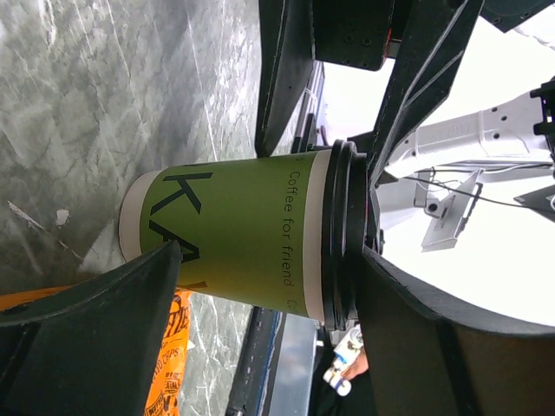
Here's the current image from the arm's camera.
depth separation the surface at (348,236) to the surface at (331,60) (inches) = 3
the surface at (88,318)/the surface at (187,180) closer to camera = surface at (88,318)
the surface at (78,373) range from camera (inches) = 3
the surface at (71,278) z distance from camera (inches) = 6
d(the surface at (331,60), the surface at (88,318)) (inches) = 7
